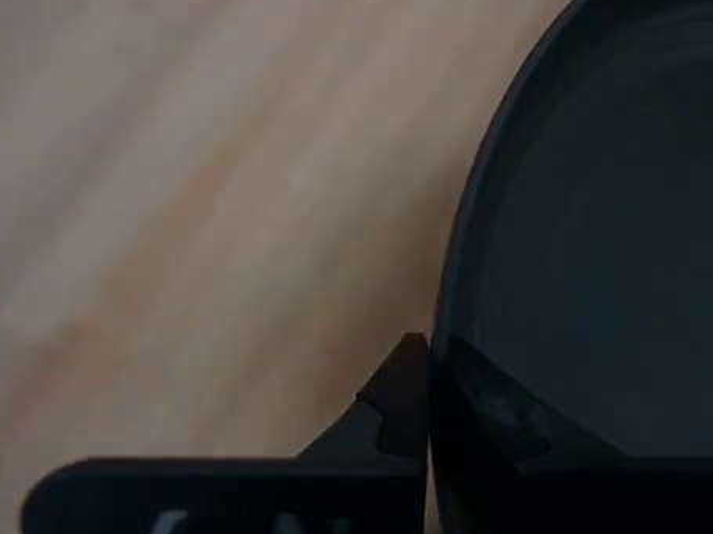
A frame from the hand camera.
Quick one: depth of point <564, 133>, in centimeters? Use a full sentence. The camera sees point <564, 133> at a depth of 12.5 centimeters.
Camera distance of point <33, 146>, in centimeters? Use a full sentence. Point <33, 146> sits 19.3 centimeters from the camera.
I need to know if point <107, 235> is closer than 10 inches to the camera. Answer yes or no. Yes.
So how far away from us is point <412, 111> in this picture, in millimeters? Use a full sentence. Point <412, 111> is at a depth of 225 millimeters.
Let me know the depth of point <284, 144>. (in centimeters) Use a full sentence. Looking through the camera, point <284, 144> is about 21.2 centimeters away.
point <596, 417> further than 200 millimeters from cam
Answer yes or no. No.
